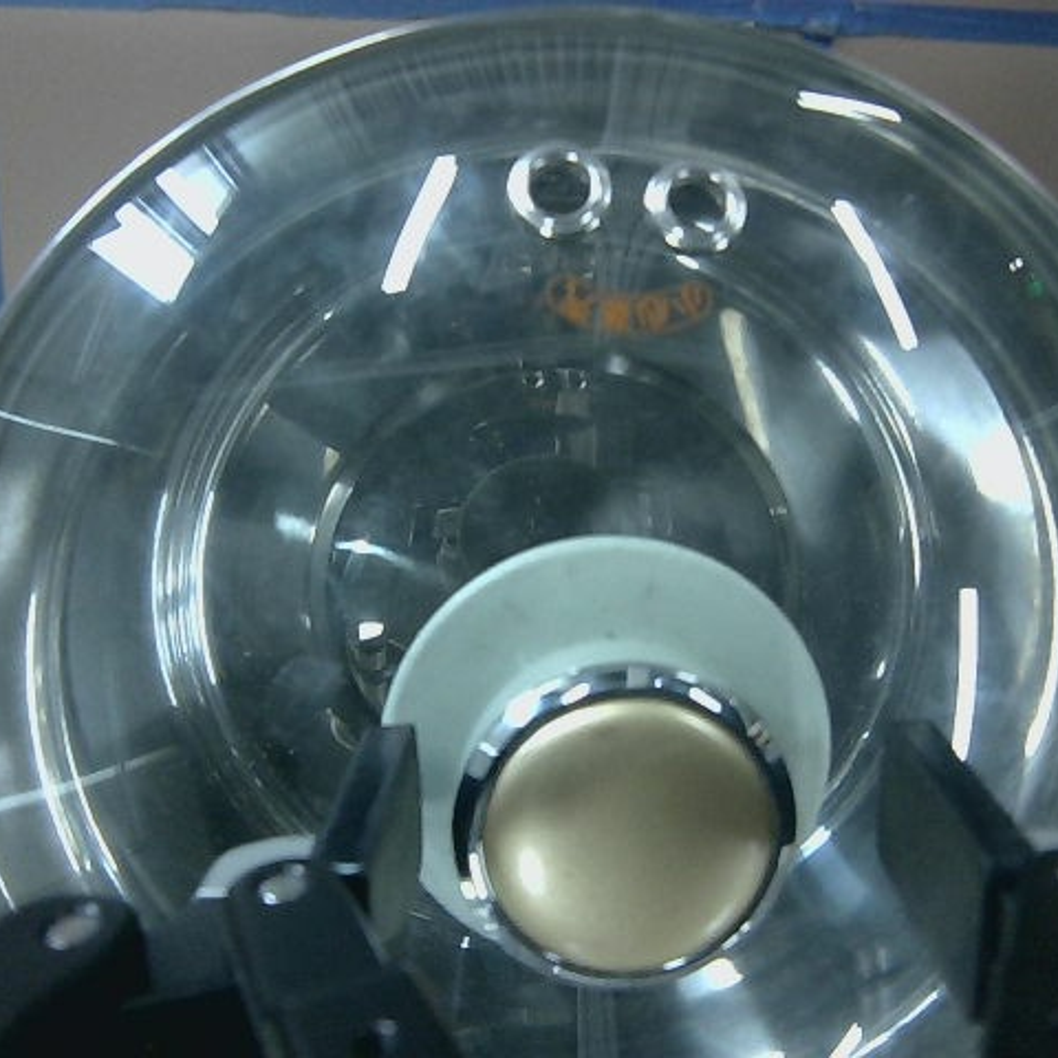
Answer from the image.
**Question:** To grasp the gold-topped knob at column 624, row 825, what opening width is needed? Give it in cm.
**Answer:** 3.8 cm.

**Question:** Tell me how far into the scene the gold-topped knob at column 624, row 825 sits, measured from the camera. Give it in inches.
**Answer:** 5.1 in.

